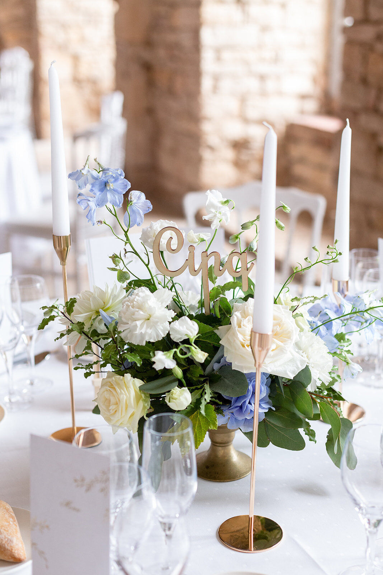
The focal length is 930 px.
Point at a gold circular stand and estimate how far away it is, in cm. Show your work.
Location: (241, 533)
Edge pixels: (218, 533), (282, 534)
Span in pixels = √((282 - 218)² + (534 - 533)²) = 64 px
Physical span ≈ 7.6 cm
Depth = focal length · physical span / span in pixels = 930 · 7.6 / 64 = 110.4 cm
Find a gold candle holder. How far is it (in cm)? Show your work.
Location: (252, 524)
Edge pixels: (249, 552), (261, 335)
Span in pixels = √((261 - 249)² + (552 - 335)²) = 217 px
Physical span ≈ 25.6 cm
Depth = focal length · physical span / span in pixels = 930 · 25.6 / 217 = 109.7 cm
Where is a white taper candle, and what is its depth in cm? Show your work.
Location: (266, 241)
Edge pixels: (263, 332), (270, 127)
Span in pixels = √((270 - 263)² + (332 - 127)²) = 205 px
Physical span ≈ 21.6 cm
Depth = focal length · physical span / span in pixels = 930 · 21.6 / 205 = 98.0 cm
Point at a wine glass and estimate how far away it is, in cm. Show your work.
Location: (170, 467)
Edge pixels: (164, 569), (167, 414)
Span in pixels = √((167 - 164)² + (569 - 414)²) = 155 px
Physical span ≈ 15.9 cm
Depth = focal length · physical span / span in pixels = 930 · 15.9 / 155 = 95.4 cm
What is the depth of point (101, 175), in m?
1.11
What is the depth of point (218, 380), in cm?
110.7
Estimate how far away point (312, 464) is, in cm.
125.6
